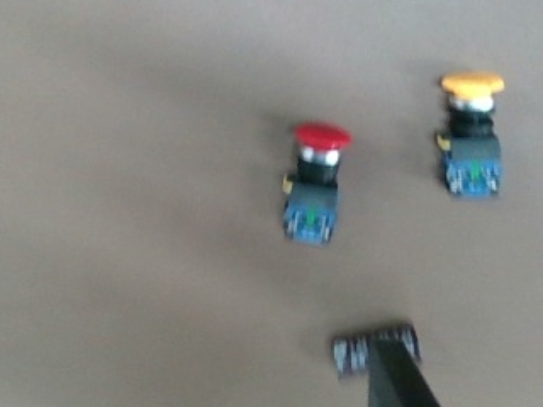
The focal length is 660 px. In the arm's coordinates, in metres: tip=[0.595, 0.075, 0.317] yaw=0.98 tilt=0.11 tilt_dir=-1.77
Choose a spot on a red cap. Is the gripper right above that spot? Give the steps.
Red cap: pixel (326, 138)
Going straight down, the gripper lands at: (252, 130)
Gap right in the image ≈ 0.051 m
Gap up in the image ≈ -0.001 m
Image right, in the arm's axes = (cos(yaw), sin(yaw)) = (cos(0.98), sin(0.98)) = (0.557, 0.830)
Image up, in the arm's axes = (-sin(yaw), cos(yaw)) = (-0.830, 0.557)
Move = gap right × image right + gap up × image up = 0.051 × (0.557, 0.830) + (-0.001) × (-0.830, 0.557) = (0.029, 0.042) m
Target = tip + move = (0.595, 0.075) + (0.029, 0.042) = (0.624, 0.117) m
Distance to move = √(0.029² + 0.042²) = 0.051 m
Lined up (within 0.02 m)? 0.051 ≥ 0.02, so no
